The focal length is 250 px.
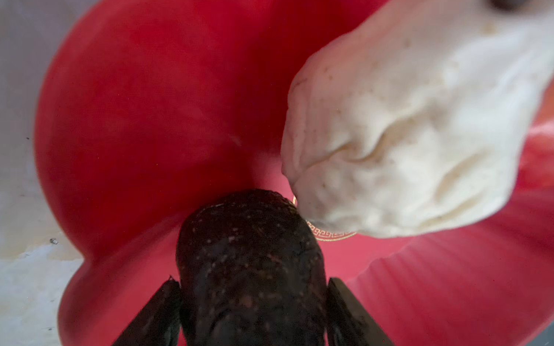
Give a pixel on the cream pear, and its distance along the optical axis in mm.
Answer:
(421,108), 57 mm

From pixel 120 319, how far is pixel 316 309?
0.08 meters

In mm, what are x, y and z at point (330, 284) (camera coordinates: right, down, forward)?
(19, 38, 95)

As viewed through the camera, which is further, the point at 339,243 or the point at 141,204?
the point at 339,243

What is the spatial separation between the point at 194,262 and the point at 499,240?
0.591 feet

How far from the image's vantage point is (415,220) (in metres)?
0.07

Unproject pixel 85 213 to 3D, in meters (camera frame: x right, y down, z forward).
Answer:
(-0.056, 0.011, 0.067)

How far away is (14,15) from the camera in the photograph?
7.5cm

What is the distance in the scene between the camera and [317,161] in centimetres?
7.5

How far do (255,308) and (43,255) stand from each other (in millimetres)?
127

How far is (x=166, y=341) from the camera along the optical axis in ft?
0.27

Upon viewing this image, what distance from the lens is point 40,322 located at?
0.454 feet

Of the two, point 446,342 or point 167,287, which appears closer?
point 167,287

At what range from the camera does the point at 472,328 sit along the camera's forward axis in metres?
0.18

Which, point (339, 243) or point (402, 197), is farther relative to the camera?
point (339, 243)

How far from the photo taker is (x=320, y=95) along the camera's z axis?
7.0cm

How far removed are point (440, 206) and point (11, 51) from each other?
149 mm

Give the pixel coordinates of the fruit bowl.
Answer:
(142, 78)

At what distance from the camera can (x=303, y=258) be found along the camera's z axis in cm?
8.4
